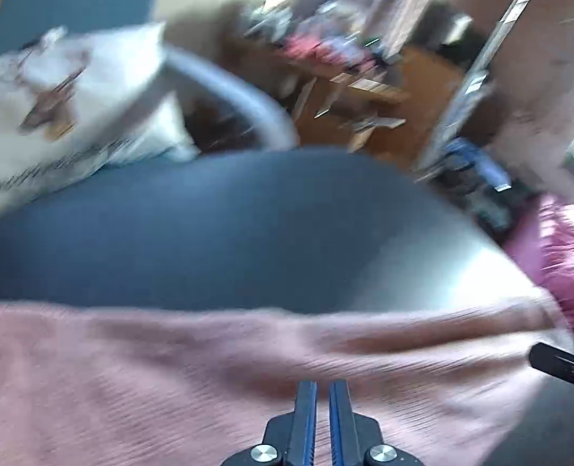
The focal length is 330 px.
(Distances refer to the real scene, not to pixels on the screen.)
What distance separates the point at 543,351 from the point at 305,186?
0.837ft

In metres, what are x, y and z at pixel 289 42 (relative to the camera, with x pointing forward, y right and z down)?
(0.835, -0.008, -0.565)

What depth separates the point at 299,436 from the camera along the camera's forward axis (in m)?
0.07

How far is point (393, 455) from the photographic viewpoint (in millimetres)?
62

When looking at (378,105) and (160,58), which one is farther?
(378,105)

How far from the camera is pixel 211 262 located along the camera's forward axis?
20.6cm

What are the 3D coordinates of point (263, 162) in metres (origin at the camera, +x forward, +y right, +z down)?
(0.333, -0.025, -0.074)

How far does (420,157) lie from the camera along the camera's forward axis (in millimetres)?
1795

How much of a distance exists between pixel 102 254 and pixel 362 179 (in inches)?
11.80

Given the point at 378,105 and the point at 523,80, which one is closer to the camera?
the point at 378,105

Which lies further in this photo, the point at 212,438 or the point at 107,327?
the point at 107,327

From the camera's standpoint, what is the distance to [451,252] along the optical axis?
334 millimetres

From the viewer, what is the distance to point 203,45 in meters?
0.99

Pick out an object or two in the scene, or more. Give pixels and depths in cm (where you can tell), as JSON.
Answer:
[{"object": "deer cushion", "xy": [48, 106]}, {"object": "pink knit garment", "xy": [143, 398], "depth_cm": 11.8}, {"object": "dark round table", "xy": [223, 229], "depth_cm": 23.5}]

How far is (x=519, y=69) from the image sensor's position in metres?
1.90

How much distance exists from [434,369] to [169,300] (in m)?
0.17

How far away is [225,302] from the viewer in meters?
0.19

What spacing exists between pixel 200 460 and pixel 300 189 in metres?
0.25
